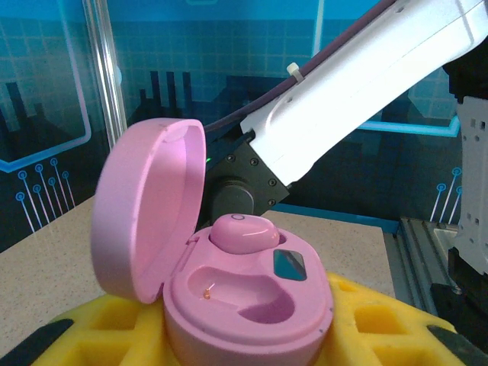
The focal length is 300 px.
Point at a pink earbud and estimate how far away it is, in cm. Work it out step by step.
Position in the image: (239, 234)
Opposite edges: (210, 234), (279, 234)
Size in pixels = 279 - 210 = 69 px
Real size ≈ 2.3 cm
Distance = focal length × real size / size in pixels = 300 × 2.3 / 69 = 10.0 cm
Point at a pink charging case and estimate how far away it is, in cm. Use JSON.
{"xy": [242, 286], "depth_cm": 7.8}
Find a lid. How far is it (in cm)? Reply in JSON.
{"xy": [171, 171], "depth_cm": 10.2}
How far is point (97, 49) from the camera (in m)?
0.69
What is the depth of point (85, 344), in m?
0.06
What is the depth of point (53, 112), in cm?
62.6
